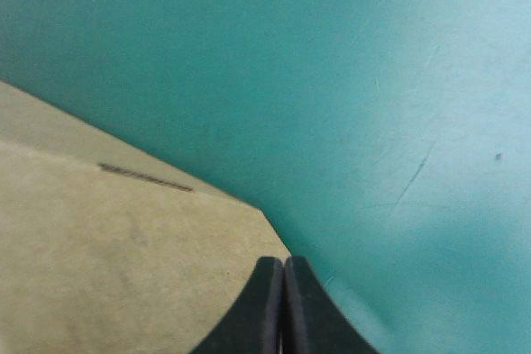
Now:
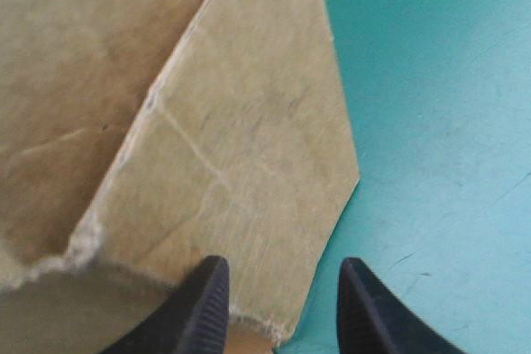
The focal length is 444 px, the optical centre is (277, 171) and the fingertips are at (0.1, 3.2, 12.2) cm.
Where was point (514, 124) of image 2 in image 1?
[397, 116]
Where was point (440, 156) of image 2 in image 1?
[339, 166]
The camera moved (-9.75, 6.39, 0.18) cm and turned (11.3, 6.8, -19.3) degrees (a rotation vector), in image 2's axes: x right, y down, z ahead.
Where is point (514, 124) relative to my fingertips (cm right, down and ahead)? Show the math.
In image 1: (397, 116)
Lens distortion: small
With the camera's turn undone = (397, 116) rotated by (-11.3, -6.8, 19.3) degrees = (340, 236)
Disparity in x = 340 - 514 = -174 px
Pixels from centre = 340 - 277 = 63 px
Depth = (focal length * move right - pixels from centre * move ahead) / disparity = (444 * (-9.75) - 63 * 0.18) / (-174) = (-4329 - 11.34) / (-174) = -4340.34 / (-174) = 24.9 cm
Right of the camera: about 13.1 cm
Down from the camera: about -2.6 cm
From the fingertips = (right, down, depth) - fingertips = (13.1, -2.6, 24.9) - (0.1, 3.2, 12.2) = (13.0, -5.8, 12.7) cm
Between the fingers? no
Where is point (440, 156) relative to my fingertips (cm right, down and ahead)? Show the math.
In image 1: (339, 166)
Lens distortion: small
With the camera's turn undone = (339, 166) rotated by (-11.3, -6.8, 19.3) degrees = (271, 265)
Disparity in x = 271 - 440 = -169 px
Pixels from centre = 271 - 277 = -6 px
Depth = (focal length * move right - pixels from centre * move ahead) / disparity = (444 * (-9.75) - (-6) * 0.18) / (-169) = (-4329 - (-1.08)) / (-169) = -4327.92 / (-169) = 25.6 cm
Right of the camera = (x - centre x) * depth / focal length = (440 - 277) * 25.6 / 444 = 9.4 cm
Down from the camera = (y - centre y) * depth / focal length = (156 - 171) * 25.6 / 444 = -0.9 cm
From the fingertips = (right, down, depth) - fingertips = (9.4, -0.9, 25.6) - (0.1, 3.2, 12.2) = (9.3, -4.1, 13.4) cm
Between the fingers? no
